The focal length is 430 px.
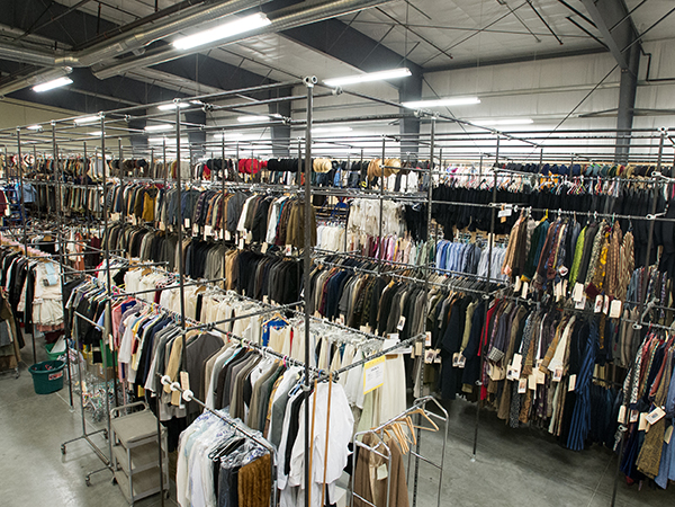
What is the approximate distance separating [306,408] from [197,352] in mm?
1210

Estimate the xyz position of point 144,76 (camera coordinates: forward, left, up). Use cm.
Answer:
(1513, 645, 600)

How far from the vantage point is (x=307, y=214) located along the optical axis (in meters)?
2.23

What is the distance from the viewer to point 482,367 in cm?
416

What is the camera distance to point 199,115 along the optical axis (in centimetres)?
1984

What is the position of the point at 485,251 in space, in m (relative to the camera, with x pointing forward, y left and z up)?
(5.30, -1.91, 0.02)

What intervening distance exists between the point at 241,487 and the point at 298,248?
315cm

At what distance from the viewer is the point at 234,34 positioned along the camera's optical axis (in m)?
6.36

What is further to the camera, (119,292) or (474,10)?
(474,10)

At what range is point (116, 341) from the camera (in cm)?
400

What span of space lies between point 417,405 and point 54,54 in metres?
9.95

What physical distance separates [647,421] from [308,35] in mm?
8866

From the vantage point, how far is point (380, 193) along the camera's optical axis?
15.1 ft

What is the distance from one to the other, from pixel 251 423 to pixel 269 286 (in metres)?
3.23

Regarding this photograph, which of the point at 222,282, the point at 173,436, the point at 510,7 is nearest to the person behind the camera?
the point at 173,436

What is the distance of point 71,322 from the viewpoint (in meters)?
4.83

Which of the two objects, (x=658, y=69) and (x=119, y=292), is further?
(x=658, y=69)

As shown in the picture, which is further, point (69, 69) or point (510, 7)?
point (69, 69)

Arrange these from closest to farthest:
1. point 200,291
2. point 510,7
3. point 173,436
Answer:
point 173,436, point 200,291, point 510,7

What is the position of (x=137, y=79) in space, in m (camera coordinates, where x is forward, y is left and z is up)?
(15.68, 6.91, 6.09)

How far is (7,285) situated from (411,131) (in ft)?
34.8

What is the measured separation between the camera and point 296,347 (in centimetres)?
365

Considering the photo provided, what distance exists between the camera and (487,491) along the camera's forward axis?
3631mm
